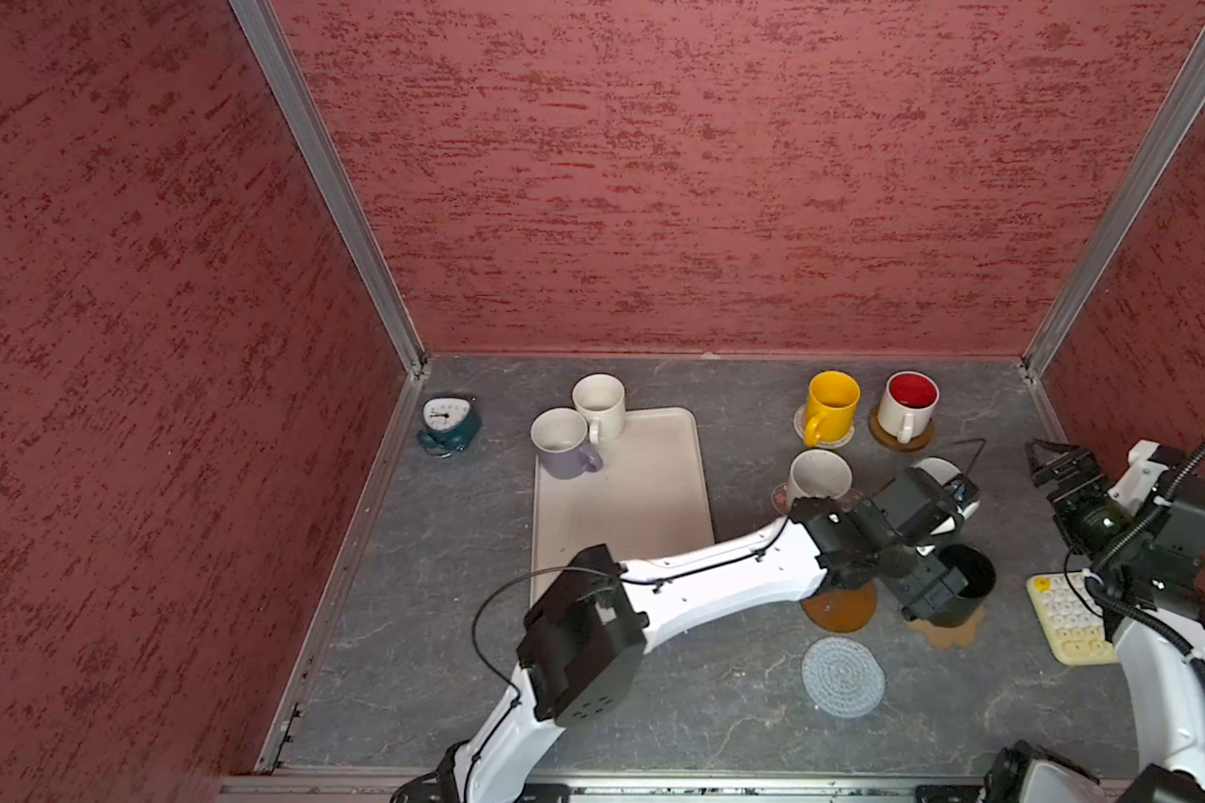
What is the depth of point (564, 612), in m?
0.514
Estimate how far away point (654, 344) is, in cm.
127.2
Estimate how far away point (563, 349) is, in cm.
127.3
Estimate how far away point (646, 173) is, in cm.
96.7
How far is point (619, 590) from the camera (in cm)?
50.8
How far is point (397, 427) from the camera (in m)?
1.201
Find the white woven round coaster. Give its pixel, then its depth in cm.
(799, 416), 113.5 cm
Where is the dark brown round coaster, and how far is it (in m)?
(874, 427), 1.126 m
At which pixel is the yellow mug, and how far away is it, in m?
(833, 397), 1.082 m
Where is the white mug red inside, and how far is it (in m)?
(906, 410), 1.051 m
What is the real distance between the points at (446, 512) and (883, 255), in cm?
82.4
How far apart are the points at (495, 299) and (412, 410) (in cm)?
25.5
